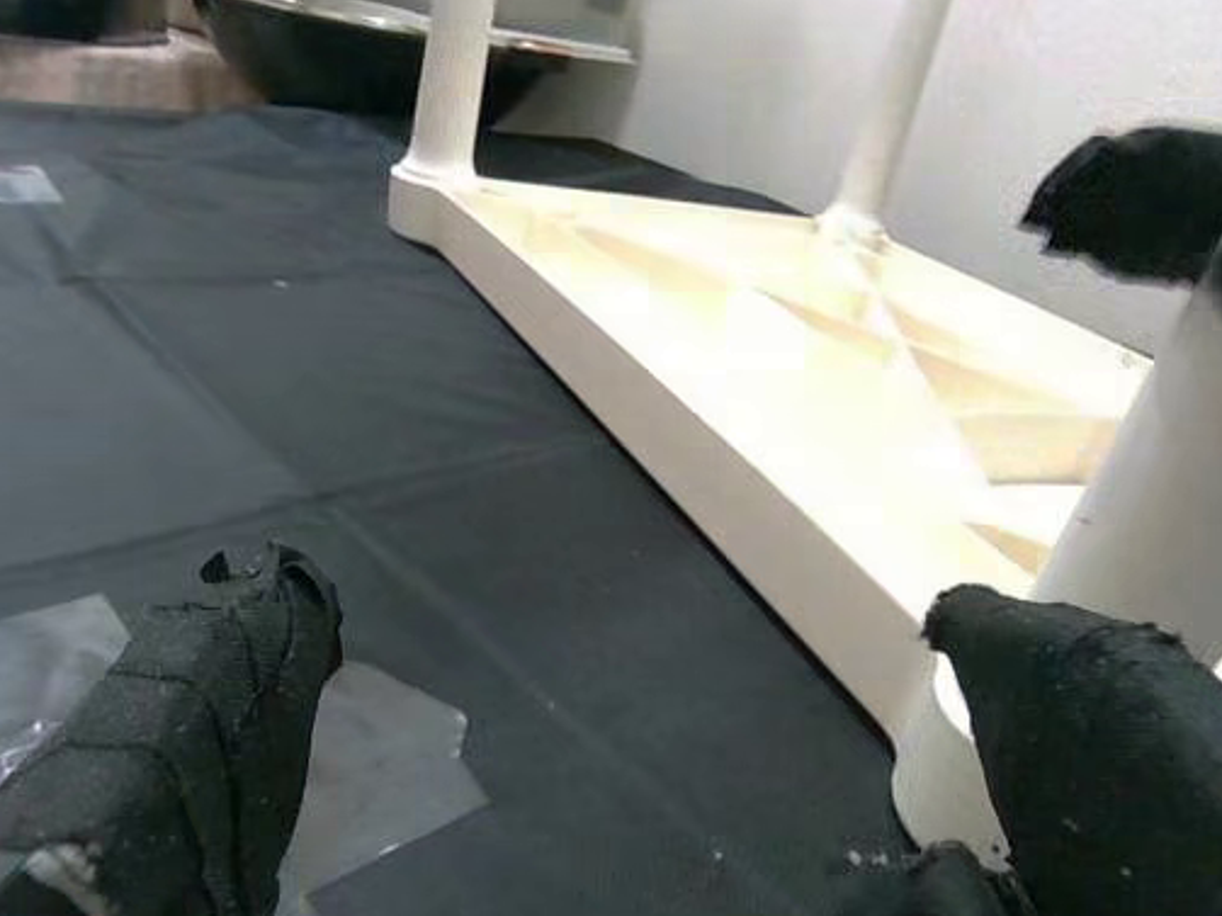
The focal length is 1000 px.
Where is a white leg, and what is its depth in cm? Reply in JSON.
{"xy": [438, 159], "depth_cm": 47.3}
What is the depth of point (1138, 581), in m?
0.157
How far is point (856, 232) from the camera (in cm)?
55.1
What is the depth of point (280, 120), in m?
0.635
